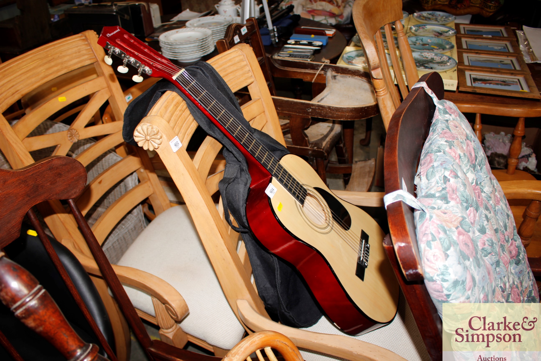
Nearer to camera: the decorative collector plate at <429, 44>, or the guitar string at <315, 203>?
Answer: Closer: the guitar string
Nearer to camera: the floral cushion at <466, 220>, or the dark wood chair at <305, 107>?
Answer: Closer: the floral cushion
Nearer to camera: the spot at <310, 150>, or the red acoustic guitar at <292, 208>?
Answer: Closer: the red acoustic guitar at <292, 208>
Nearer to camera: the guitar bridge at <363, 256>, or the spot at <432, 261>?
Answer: Closer: the spot at <432, 261>
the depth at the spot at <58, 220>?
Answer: I'd say 104.1 centimeters.
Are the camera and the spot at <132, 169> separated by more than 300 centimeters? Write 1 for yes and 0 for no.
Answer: 0
